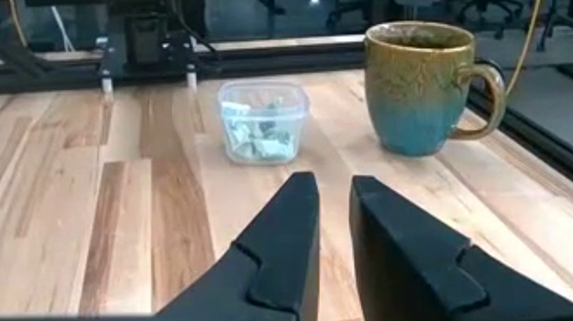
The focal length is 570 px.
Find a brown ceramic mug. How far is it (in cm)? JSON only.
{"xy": [428, 89], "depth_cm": 50.2}
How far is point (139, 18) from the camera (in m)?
0.715
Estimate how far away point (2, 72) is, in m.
0.725
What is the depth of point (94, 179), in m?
0.504
